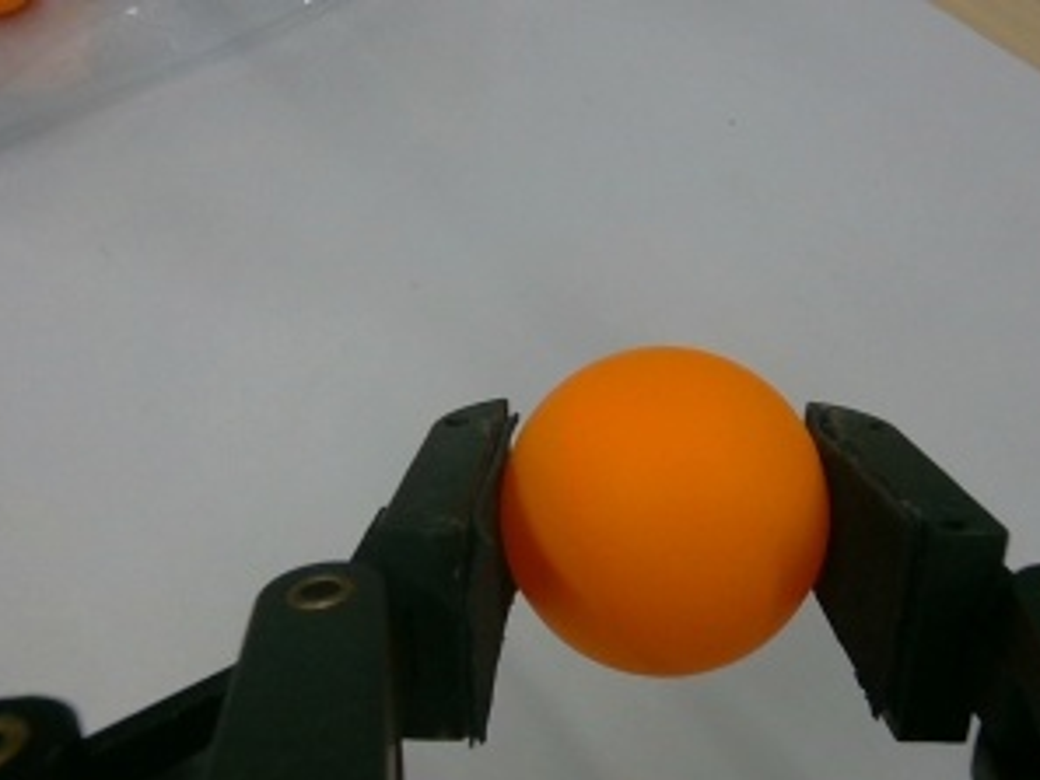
**Question:** Would a 1 cm slot accommodate the orange ball located at (x=663, y=487) widthwise? Yes or no?
**Answer:** no

